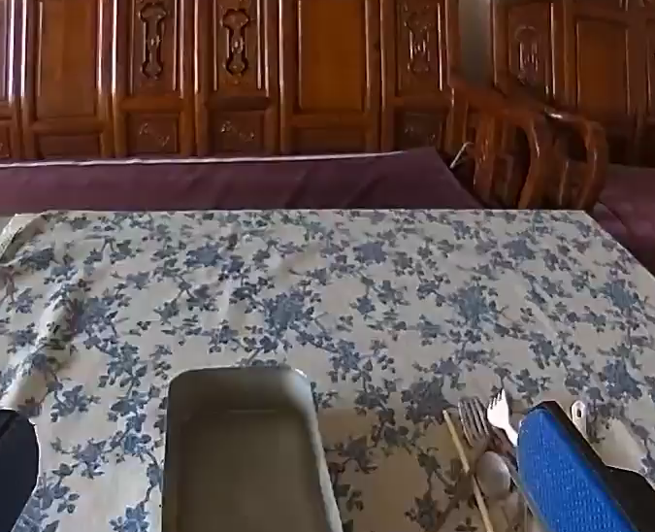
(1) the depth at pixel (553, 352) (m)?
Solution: 0.648 m
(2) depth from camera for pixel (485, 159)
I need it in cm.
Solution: 131.0 cm
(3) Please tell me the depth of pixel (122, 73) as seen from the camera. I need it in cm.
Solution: 144.8 cm
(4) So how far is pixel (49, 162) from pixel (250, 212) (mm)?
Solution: 819 mm
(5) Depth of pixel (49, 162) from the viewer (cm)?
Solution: 144.5 cm
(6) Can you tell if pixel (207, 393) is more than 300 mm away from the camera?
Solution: yes
